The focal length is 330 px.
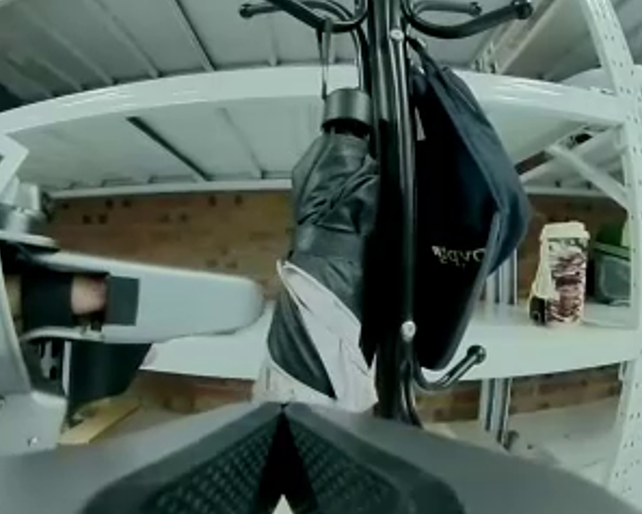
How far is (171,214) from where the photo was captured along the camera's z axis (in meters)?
1.11

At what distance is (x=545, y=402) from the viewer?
1094 mm

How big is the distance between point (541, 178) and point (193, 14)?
4.021 feet

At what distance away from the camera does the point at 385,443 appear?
0.08 metres

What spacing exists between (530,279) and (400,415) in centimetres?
110.0

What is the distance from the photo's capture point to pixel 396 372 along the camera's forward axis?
0.803 ft

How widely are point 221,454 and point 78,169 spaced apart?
1.10 metres

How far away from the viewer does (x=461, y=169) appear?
0.836ft

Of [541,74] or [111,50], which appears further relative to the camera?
[541,74]

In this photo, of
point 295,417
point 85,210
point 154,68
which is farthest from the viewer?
point 85,210

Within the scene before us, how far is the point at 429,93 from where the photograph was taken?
0.856ft

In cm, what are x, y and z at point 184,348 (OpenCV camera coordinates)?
(-20.0, 13.8, 45.0)

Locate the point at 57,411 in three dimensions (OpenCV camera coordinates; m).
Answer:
(-0.110, 0.066, 0.105)

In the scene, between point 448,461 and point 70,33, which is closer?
point 448,461

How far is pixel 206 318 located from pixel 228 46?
1109 millimetres

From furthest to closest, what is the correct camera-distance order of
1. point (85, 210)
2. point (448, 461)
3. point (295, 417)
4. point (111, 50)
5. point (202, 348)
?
point (85, 210), point (111, 50), point (202, 348), point (295, 417), point (448, 461)

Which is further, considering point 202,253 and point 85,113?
point 202,253

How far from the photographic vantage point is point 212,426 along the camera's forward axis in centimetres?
8.8

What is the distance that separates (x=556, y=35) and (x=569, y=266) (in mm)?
837

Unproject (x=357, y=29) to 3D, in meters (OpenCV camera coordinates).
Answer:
(0.037, -0.211, 0.266)

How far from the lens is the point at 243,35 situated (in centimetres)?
88.7

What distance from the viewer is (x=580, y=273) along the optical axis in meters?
0.51

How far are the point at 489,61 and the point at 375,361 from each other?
4.136 feet
